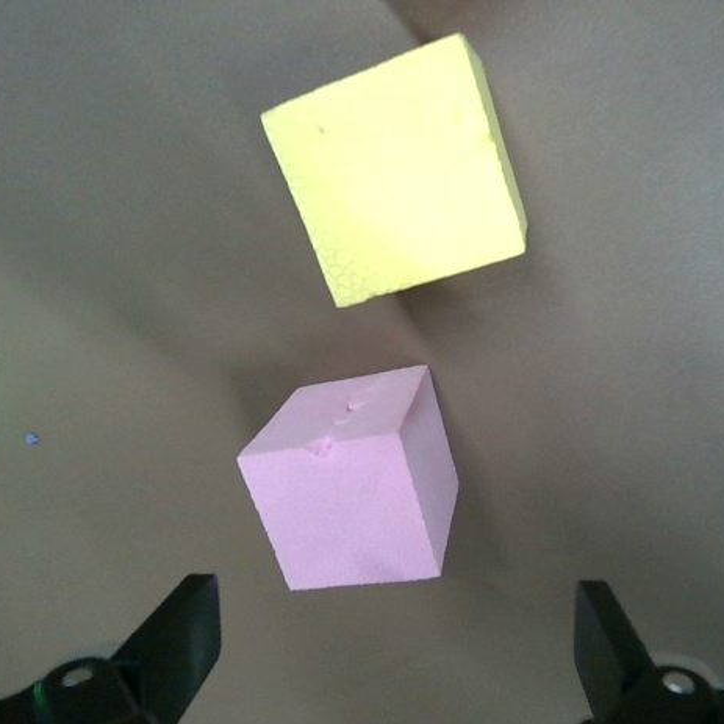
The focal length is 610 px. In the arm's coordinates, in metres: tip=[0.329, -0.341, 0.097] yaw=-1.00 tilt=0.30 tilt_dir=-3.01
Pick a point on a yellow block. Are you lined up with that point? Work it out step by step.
Yellow block: pixel (391, 155)
Spot straight below the gripper: (425, 509)
Error right in the picture ≈ -0.005 m
Error up in the picture ≈ 0.116 m
Picture right, in the arm's axes = (cos(yaw), sin(yaw)) = (cos(-1.00), sin(-1.00)) = (0.540, -0.841)
Picture up, in the arm's axes = (-sin(yaw), cos(yaw)) = (0.841, 0.540)
Move = error right × picture right + error up × picture up = -0.005 × (0.540, -0.841) + 0.116 × (0.841, 0.540) = (0.095, 0.067) m
New position = tip + move = (0.329, -0.341) + (0.095, 0.067) = (0.424, -0.274) m
Length of the move = √(0.095² + 0.067²) = 0.116 m
Lined up (within 0.02 m)? 0.116 ≥ 0.02, so no
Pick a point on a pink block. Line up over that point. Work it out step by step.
Pink block: pixel (349, 473)
Spot straight below the gripper: (425, 509)
Error right in the picture ≈ -0.024 m
Error up in the picture ≈ 0.016 m
Picture right, in the arm's axes = (cos(yaw), sin(yaw)) = (cos(-1.00), sin(-1.00)) = (0.540, -0.841)
Picture up, in the arm's axes = (-sin(yaw), cos(yaw)) = (0.841, 0.540)
Move = error right × picture right + error up × picture up = -0.024 × (0.540, -0.841) + 0.016 × (0.841, 0.540) = (0.000, 0.029) m
New position = tip + move = (0.329, -0.341) + (0.000, 0.029) = (0.329, -0.312) m
Length of the move = √(0.000² + 0.029²) = 0.029 m
Lined up before the move (within 0.02 m)? 0.029 ≥ 0.02, so no
